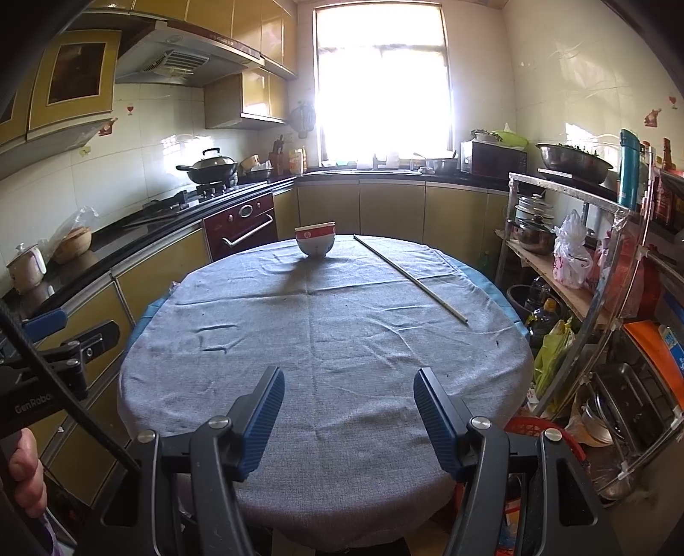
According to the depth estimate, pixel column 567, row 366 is 51.8 centimeters from the camera.
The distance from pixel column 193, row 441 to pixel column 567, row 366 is 81.4 centimeters.
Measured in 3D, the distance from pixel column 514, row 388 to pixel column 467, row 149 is 186.2 centimeters.
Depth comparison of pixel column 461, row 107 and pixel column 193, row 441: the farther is pixel column 461, row 107.
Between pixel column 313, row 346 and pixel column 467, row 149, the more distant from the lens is pixel column 467, row 149.
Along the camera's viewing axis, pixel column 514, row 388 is 31.6 centimeters out.
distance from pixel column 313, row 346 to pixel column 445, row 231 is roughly 149.2 centimeters
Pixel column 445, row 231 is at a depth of 162.5 centimeters.
